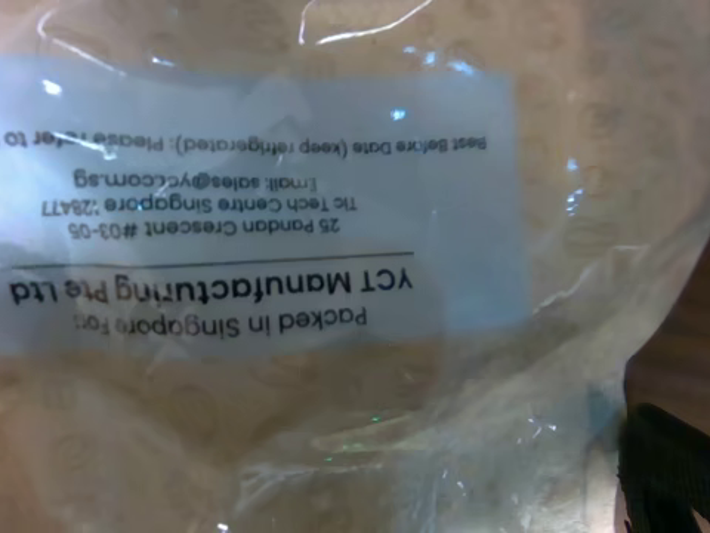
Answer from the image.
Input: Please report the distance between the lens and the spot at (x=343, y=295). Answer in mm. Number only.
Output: 81
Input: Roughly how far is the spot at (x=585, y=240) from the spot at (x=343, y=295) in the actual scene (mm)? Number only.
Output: 46
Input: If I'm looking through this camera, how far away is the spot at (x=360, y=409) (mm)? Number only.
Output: 83
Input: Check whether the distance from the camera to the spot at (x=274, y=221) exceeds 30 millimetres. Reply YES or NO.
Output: YES
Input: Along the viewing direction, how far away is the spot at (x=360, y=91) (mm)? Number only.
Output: 82
